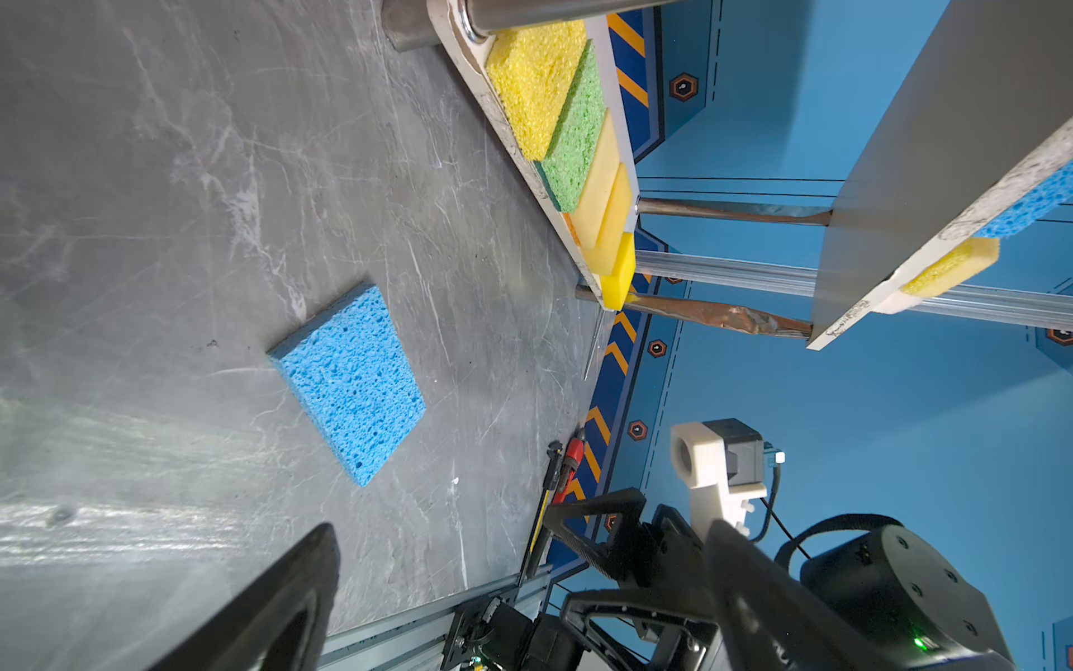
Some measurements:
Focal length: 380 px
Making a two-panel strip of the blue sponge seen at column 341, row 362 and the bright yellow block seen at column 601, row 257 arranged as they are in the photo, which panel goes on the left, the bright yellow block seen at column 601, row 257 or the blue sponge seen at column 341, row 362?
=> the blue sponge
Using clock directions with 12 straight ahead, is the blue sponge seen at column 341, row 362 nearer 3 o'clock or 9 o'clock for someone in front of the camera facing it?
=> 3 o'clock
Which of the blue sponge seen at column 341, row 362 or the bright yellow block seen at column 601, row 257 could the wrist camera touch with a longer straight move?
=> the bright yellow block
